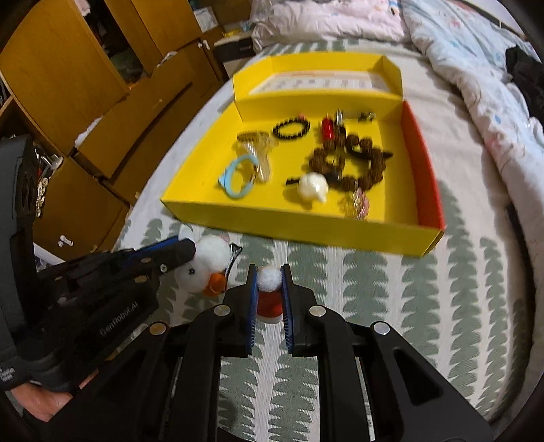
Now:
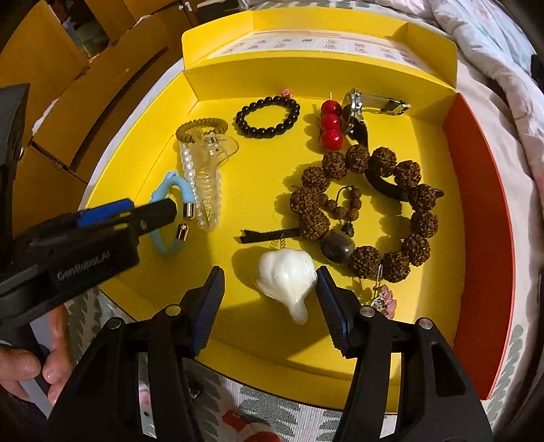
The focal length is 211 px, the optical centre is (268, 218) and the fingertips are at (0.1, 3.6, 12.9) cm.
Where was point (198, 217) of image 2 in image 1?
[260, 174]
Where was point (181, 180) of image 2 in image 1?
[250, 156]
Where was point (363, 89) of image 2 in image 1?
[345, 108]
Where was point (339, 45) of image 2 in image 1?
[332, 83]
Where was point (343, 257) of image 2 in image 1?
[337, 182]
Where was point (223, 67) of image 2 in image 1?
[261, 101]
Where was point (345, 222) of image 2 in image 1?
[337, 169]
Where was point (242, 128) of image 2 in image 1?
[277, 136]
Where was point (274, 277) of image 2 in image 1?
[308, 183]
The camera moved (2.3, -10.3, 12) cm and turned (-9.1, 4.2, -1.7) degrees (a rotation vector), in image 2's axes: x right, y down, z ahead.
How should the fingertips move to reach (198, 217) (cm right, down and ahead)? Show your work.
Same point in image 1: (260, 174)
Lens distortion: small
Without the rotation = (260, 174) rotated by (9.1, -4.2, 1.7) degrees = (246, 137)
Shift in y = 137 - 217 = -80 px
Pixels from centre = 137 - 218 = -81 px
Depth = (focal length × move down - pixels from centre × move ahead) / shift = (211 × (-10.3) - (-81) × 12) / (-80) = (-2173.3 - (-972)) / (-80) = -1201.3 / (-80) = 15.0 cm
Right of the camera ≈ -5.2 cm
Down from the camera ≈ -0.1 cm
From the fingertips = (right, down, depth) - fingertips = (-5.2, -0.1, 15.0) - (0.1, 3.6, 12.9) = (-5.3, -3.7, 2.1) cm
Between the fingers? no
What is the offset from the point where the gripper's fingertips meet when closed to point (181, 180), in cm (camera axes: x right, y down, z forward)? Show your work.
Same point in image 1: (250, 156)
Lens distortion: small
Without the rotation = (250, 156) rotated by (9.1, -4.2, 1.7) degrees = (235, 116)
Shift in y = 116 - 180 = -64 px
Pixels from centre = 116 - 218 = -102 px
Depth = (focal length × move down - pixels from centre × move ahead) / shift = (211 × (-10.3) - (-102) × 12) / (-64) = (-2173.3 - (-1224)) / (-64) = -949.3 / (-64) = 14.8 cm
Right of the camera ≈ -6.6 cm
Down from the camera ≈ -2.9 cm
From the fingertips = (right, down, depth) - fingertips = (-6.6, -2.9, 14.8) - (0.1, 3.6, 12.9) = (-6.7, -6.5, 1.9) cm
Between the fingers? no
